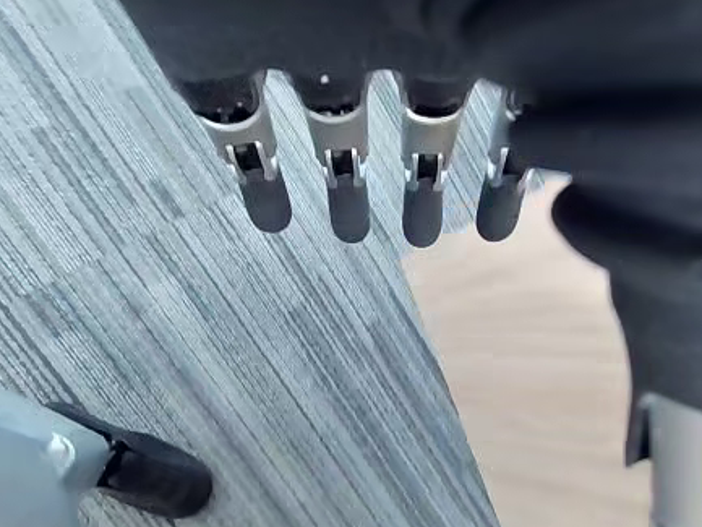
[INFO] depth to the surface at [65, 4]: 60.2 centimetres
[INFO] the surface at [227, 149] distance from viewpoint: 13.4 centimetres
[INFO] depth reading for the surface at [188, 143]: 61.7 centimetres
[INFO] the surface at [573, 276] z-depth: 37.8 centimetres
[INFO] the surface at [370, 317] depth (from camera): 65.2 centimetres
